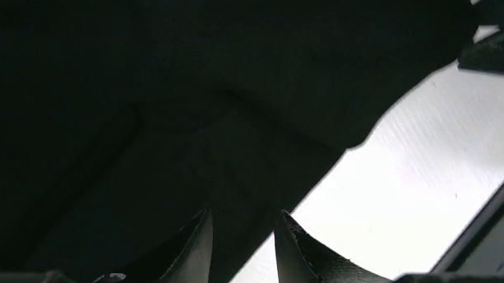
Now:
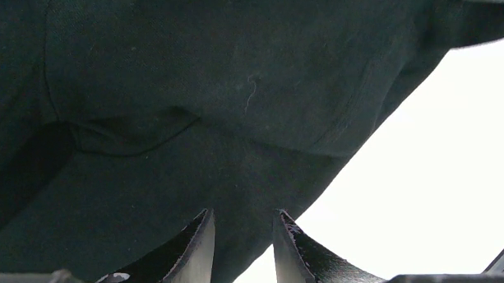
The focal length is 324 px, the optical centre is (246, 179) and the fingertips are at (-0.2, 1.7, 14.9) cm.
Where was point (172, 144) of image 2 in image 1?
[219, 121]
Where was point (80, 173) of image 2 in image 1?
[142, 149]
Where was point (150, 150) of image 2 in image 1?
[201, 125]
